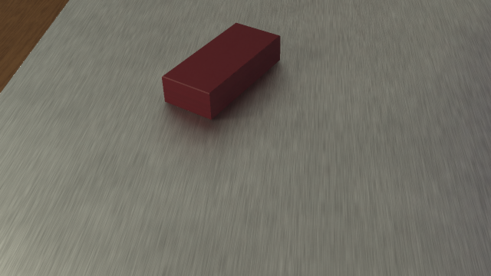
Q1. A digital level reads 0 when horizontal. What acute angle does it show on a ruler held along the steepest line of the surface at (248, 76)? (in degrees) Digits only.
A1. 90

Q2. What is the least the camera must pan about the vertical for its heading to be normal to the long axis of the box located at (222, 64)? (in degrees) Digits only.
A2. 57

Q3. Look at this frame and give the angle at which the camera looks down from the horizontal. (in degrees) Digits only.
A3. 39

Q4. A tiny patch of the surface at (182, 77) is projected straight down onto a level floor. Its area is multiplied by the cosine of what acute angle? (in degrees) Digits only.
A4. 0

